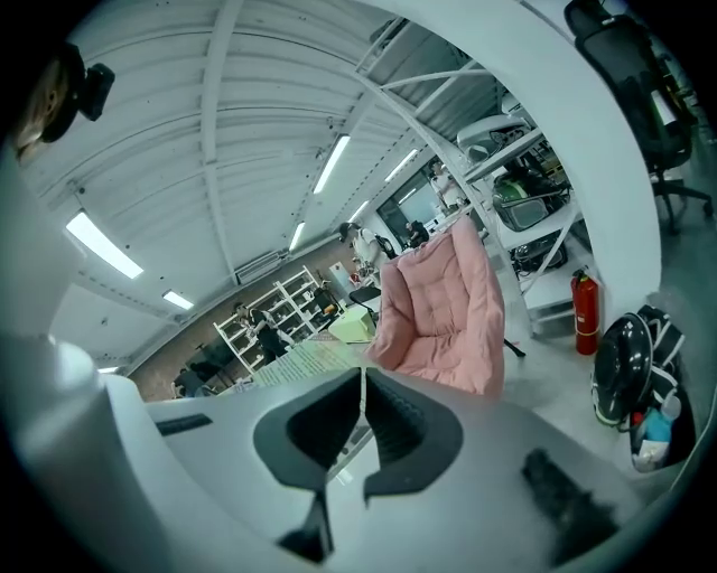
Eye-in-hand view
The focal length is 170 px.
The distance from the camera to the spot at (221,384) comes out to 10 feet.
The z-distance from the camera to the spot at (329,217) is 17 feet.
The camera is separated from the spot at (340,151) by 7 feet.
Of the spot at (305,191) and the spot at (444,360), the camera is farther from the spot at (305,191).
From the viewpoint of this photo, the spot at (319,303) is 14 feet away.
